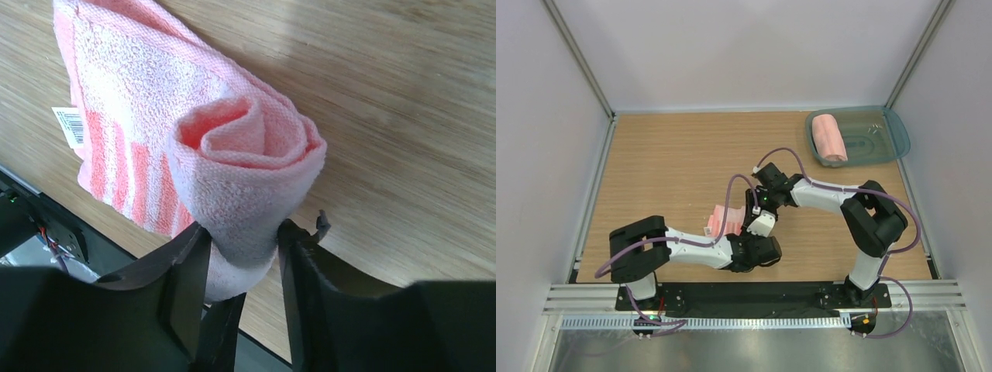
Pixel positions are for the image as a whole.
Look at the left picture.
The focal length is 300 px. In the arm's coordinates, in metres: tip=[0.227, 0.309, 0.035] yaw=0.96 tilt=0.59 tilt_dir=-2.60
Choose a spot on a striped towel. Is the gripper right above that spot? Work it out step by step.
Striped towel: pixel (248, 154)
Spot straight below the gripper: (243, 222)
Offset right in the picture ~ 0.012 m
Offset up in the picture ~ 0.050 m
Picture right, in the arm's axes = (cos(yaw), sin(yaw)) = (cos(0.96), sin(0.96)) = (0.574, 0.819)
Picture up, in the arm's axes = (-sin(yaw), cos(yaw)) = (-0.819, 0.574)
Move = offset right * picture right + offset up * picture up = 0.012 * (0.574, 0.819) + 0.050 * (-0.819, 0.574) = (-0.034, 0.039) m
Goal = tip + move = (0.227, 0.309) + (-0.034, 0.039) = (0.193, 0.348) m
Length of the move = sqrt((-0.034)**2 + 0.039**2) = 0.052 m
Lined up (within 0.02 m)? 0.052 >= 0.02, so no
